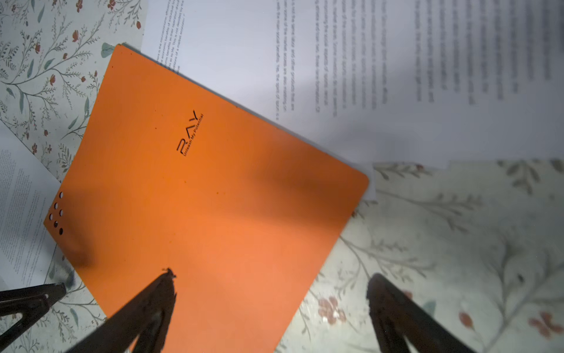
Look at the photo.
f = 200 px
How far apart are the spot at (171, 148) and the spot at (120, 132) in real space, point to point?
Answer:
7.9 centimetres
The spot at (300, 338) is how far from the camera?
Answer:
14.7 centimetres
Depth reading at the spot at (119, 81)?
Answer:
22.8 centimetres
Looking at this photo, what's the depth of the spot at (139, 62)?
Answer:
21.7 centimetres
Farther one, the spot at (171, 148) or the spot at (350, 23)?
Answer:
the spot at (171, 148)
Straight-line distance, the spot at (167, 341) to the spot at (119, 81)?
Answer:
26.3 centimetres
Depth comparison between the spot at (120, 132) and the spot at (167, 341): which is farther?
Answer:
the spot at (120, 132)
